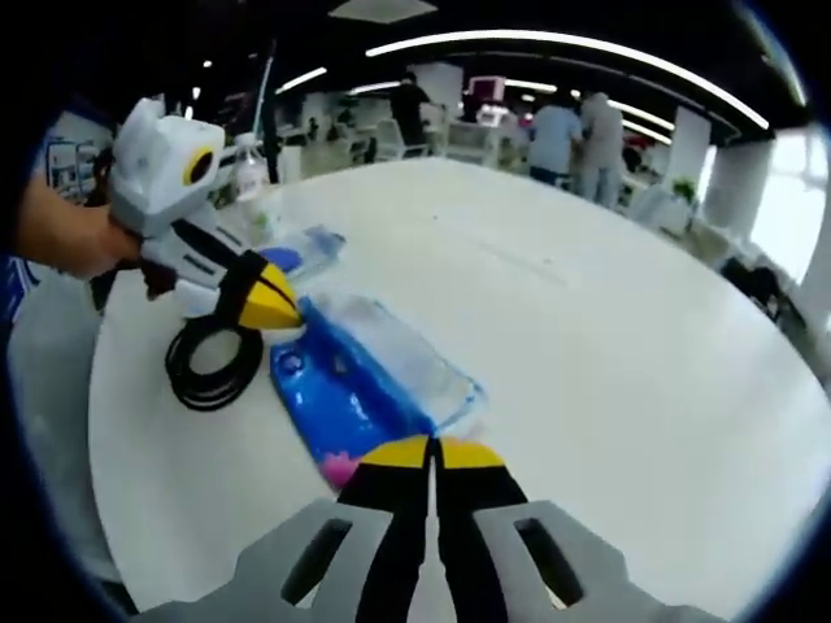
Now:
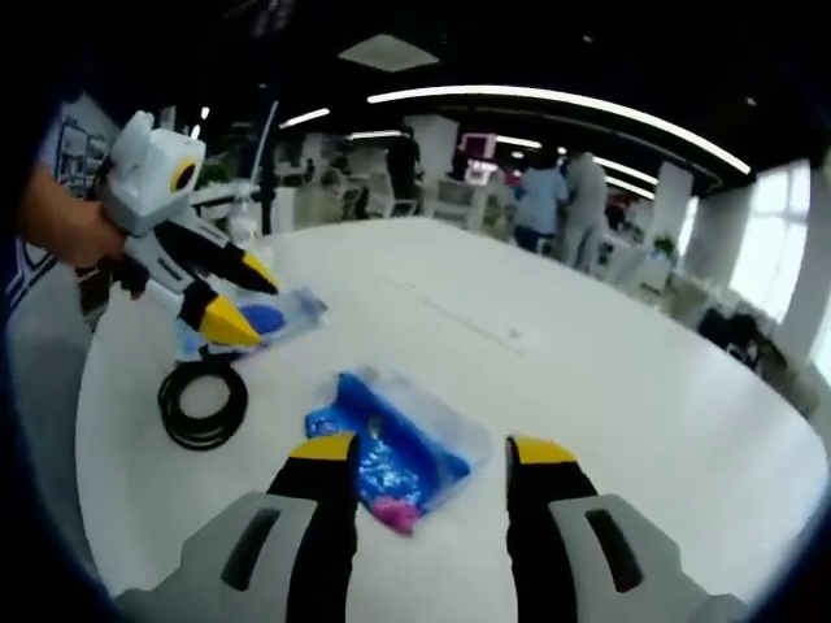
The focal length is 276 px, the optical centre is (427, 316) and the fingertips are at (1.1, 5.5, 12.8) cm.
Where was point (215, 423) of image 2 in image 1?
[226, 378]
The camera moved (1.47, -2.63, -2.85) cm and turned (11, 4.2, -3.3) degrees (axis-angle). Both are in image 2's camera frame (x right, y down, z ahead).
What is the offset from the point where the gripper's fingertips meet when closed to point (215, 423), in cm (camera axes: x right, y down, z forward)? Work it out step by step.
In image 1: (226, 378)
Lens distortion: too large to triangulate
Depth: about 18.0 cm
Right of the camera: about -19.2 cm
Down from the camera: about 9.7 cm
Offset = (right, down, depth) - fingertips = (-19.2, 9.7, 18.0) - (1.1, 5.5, 12.8) = (-20.3, 4.2, 5.2) cm
Would closing now pinch that exact spot? no
